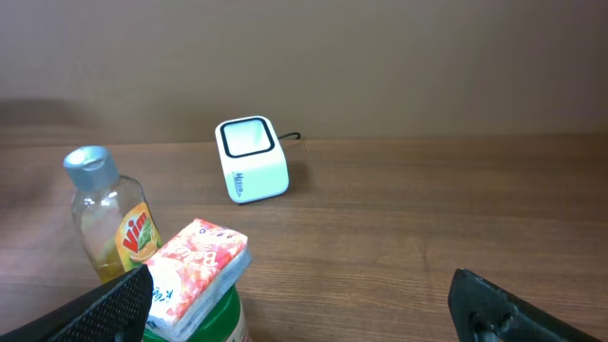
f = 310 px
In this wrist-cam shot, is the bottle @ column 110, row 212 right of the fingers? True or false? False
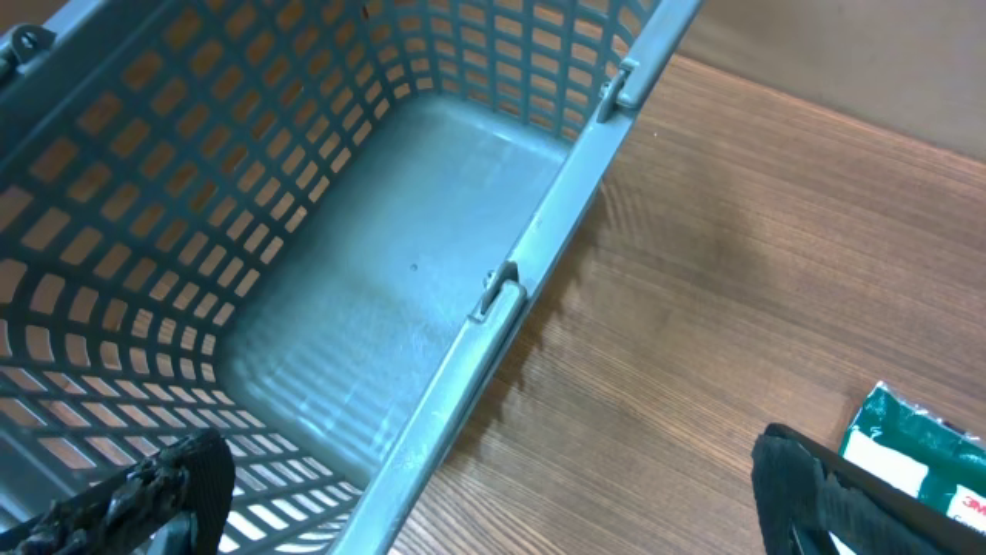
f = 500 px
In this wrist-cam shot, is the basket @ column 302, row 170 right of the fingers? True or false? False
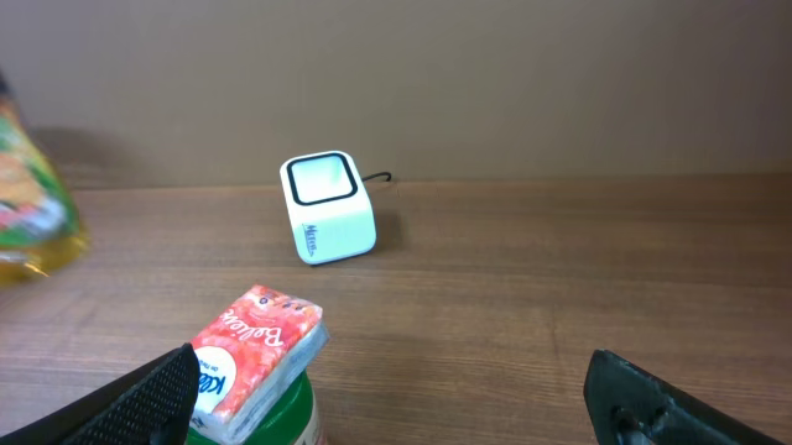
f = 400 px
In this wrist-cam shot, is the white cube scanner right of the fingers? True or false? False
